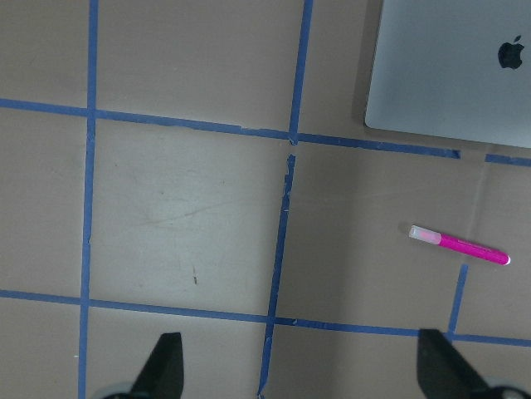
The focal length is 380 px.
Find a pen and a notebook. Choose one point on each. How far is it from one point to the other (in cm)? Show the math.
Pen: at (493, 255), depth ≈ 48.7 cm
Notebook: at (450, 76), depth ≈ 44.6 cm
Difference in the image plane ≈ 22.5 cm
Depth difference = 48.7 - 44.6 = 4.1 cm
Distance = sqrt(difference in the image plane^2 + depth difference^2) = sqrt(22.5^2 + 4.1^2) = 22.9 cm
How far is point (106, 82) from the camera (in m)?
0.449
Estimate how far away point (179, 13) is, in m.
0.437
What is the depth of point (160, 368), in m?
0.120
